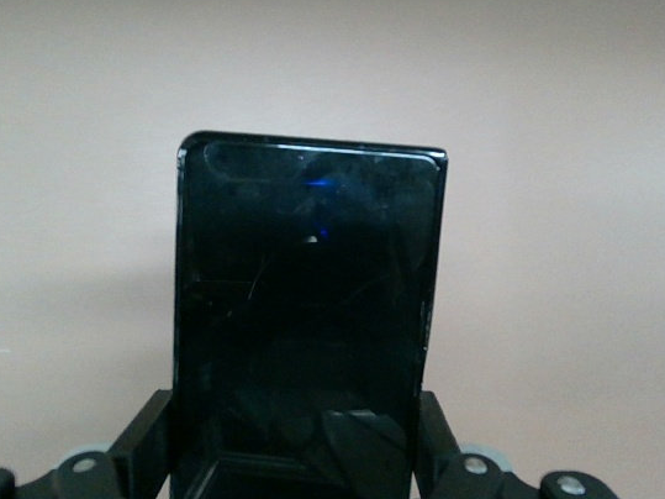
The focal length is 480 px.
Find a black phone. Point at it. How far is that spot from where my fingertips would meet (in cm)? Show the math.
Where the fingertips would meet: at (294, 408), depth ≈ 16.4 cm
Black phone: at (309, 241), depth ≈ 12.4 cm
Forward = object depth - fingertip depth = 12.4 - 16.4 = -4.0 cm
Right of the fingertips ≈ 0.6 cm
Down from the fingertips ≈ -5.9 cm
Distance = sqrt(forward^2 + right^2 + down^2) = sqrt((-4.0)^2 + 0.6^2 + (-5.9)^2) = 7.2 cm
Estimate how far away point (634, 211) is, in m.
0.402
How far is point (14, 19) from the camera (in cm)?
33.2
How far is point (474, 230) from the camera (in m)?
0.382
